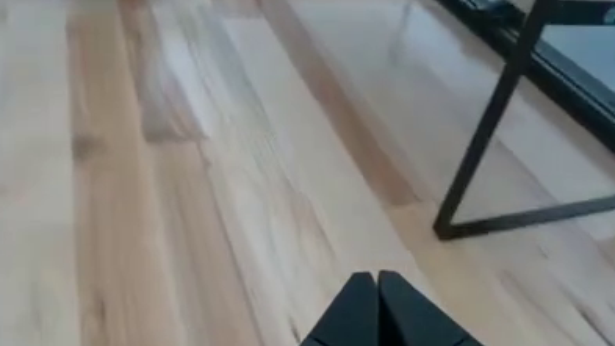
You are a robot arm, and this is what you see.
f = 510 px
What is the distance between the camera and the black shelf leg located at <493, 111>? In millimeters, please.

Maybe 250 millimeters.

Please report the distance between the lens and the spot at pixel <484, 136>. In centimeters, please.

The depth is 25.8 centimeters.

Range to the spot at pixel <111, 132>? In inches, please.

About 13.0 inches.

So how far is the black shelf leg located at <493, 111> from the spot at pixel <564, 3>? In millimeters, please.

It's about 57 millimeters.

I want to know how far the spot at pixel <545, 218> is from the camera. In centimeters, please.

It's roughly 32.8 centimeters from the lens.

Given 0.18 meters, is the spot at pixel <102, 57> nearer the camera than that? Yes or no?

no

